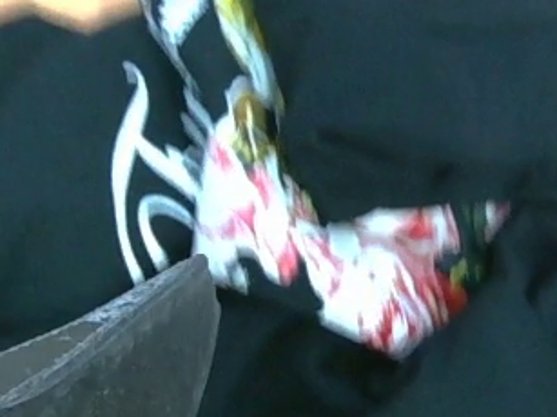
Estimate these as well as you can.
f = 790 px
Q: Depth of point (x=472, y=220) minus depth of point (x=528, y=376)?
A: approximately 4.6 centimetres
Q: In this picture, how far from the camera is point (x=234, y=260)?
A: approximately 23.9 centimetres
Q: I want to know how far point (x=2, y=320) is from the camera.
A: approximately 24.2 centimetres
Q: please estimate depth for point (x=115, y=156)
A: approximately 25.0 centimetres
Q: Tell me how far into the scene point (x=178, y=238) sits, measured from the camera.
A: approximately 25.0 centimetres
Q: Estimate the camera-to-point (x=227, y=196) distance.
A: approximately 23.6 centimetres
